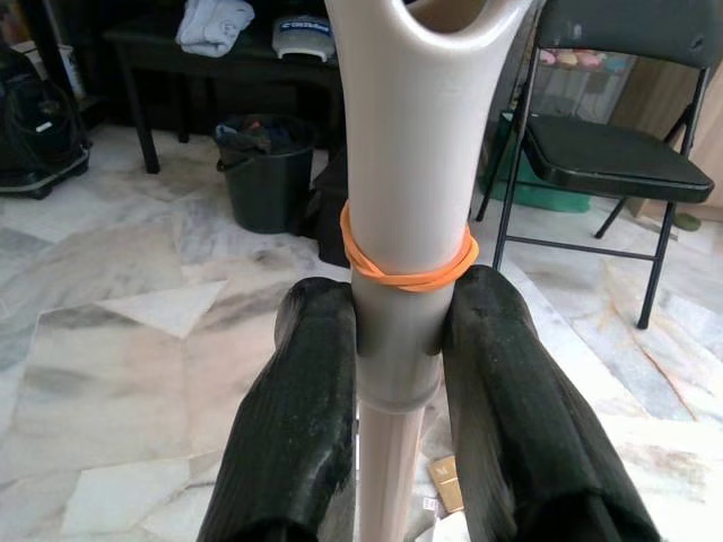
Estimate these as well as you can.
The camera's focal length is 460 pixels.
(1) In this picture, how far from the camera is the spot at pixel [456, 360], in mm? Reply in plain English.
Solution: From where the picture was taken, the spot at pixel [456, 360] is about 81 millimeters away.
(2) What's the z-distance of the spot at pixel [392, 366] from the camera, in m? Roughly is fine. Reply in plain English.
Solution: Measured from the camera, the spot at pixel [392, 366] is 0.10 meters away.
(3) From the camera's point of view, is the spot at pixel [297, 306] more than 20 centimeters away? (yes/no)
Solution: no
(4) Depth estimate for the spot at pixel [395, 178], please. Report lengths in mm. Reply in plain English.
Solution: Along the camera's viewing axis, the spot at pixel [395, 178] is 69 millimeters out.
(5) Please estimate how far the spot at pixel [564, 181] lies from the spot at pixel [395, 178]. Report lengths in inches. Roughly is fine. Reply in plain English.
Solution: Between the spot at pixel [564, 181] and the spot at pixel [395, 178], the distance is 39 inches.
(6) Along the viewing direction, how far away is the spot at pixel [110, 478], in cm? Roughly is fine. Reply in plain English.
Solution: The distance between the lens and the spot at pixel [110, 478] is 78 centimeters.
